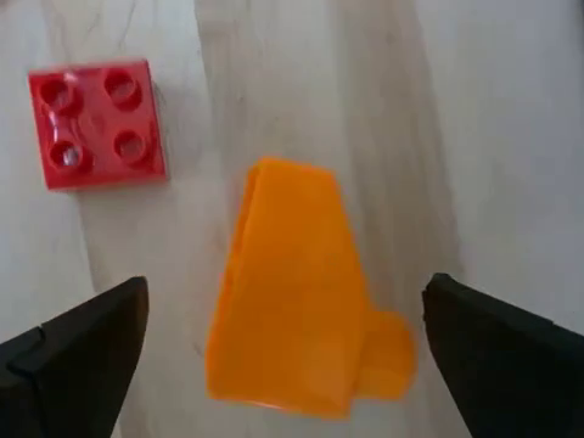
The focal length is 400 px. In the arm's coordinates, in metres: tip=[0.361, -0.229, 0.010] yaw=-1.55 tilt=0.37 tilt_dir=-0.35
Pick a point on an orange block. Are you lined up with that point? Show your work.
Orange block: pixel (298, 292)
Going straight down, the gripper lands at: (283, 291)
Gap right in the picture ≈ 0.001 m
Gap up in the picture ≈ 0.002 m
Picture right, in the arm's axes = (cos(yaw), sin(yaw)) = (cos(-1.55), sin(-1.55)) = (0.021, -1.000)
Picture up, in the arm's axes = (-sin(yaw), cos(yaw)) = (1.000, 0.021)
Move = gap right * picture right + gap up * picture up = 0.001 * (0.021, -1.000) + 0.002 * (1.000, 0.021) = (0.002, -0.001) m
Goal = tip + move = (0.361, -0.229) + (0.002, -0.001) = (0.363, -0.230) m
Distance to move = sqrt(0.002^2 + (-0.001)^2) = 0.002 m
Lined up (within 0.02 m)? 0.002 < 0.02, so yes
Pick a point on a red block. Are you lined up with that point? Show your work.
Red block: pixel (97, 125)
Going straight down, the gripper lands at: (283, 291)
Gap right in the picture ≈ -0.050 m
Gap up in the picture ≈ 0.045 m
Picture right, in the arm's axes = (cos(yaw), sin(yaw)) = (cos(-1.55), sin(-1.55)) = (0.021, -1.000)
Picture up, in the arm's axes = (-sin(yaw), cos(yaw)) = (1.000, 0.021)
Move = gap right * picture right + gap up * picture up = -0.050 * (0.021, -1.000) + 0.045 * (1.000, 0.021) = (0.044, 0.051) m
Goal = tip + move = (0.361, -0.229) + (0.044, 0.051) = (0.405, -0.178) m
Distance to move = sqrt(0.044^2 + 0.051^2) = 0.067 m
Lined up (within 0.02 m)? 0.067 >= 0.02, so no
